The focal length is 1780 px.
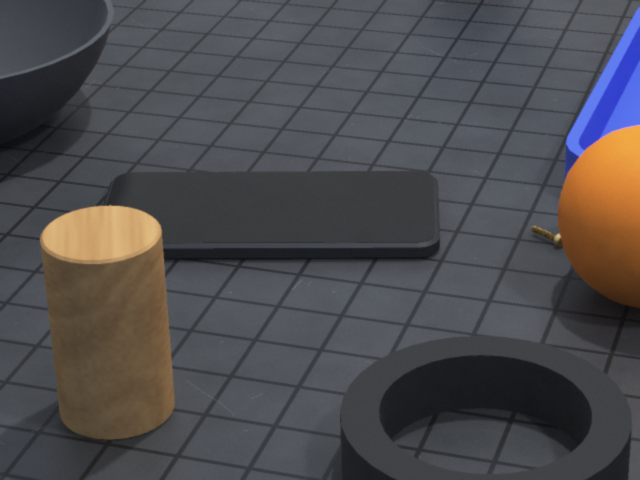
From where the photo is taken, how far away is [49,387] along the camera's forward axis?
703 millimetres

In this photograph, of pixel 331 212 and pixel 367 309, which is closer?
pixel 367 309

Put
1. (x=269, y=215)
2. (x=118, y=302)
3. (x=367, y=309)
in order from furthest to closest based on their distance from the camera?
(x=269, y=215) > (x=367, y=309) > (x=118, y=302)

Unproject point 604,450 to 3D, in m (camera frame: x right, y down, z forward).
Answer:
(0.098, 0.073, 0.614)

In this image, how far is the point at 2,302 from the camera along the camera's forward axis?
0.763 m

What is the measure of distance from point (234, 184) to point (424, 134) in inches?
4.56

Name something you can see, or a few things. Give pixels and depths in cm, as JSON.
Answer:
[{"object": "cylinder", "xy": [108, 321], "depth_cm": 64.4}]

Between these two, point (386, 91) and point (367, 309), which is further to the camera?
point (386, 91)

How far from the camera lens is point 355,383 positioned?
0.655 meters

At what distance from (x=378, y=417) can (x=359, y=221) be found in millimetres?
181

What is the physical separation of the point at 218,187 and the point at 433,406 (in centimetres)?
20.3

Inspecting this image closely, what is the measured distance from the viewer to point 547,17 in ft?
3.409

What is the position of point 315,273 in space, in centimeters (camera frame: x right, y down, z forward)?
(-0.2, 1.5, 77.8)

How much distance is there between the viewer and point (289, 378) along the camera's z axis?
70.4 centimetres

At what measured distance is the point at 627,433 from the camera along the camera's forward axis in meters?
0.623

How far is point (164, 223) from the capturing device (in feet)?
2.642

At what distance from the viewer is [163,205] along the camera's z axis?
2.694 ft

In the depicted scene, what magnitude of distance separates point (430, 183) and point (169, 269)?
0.440 feet
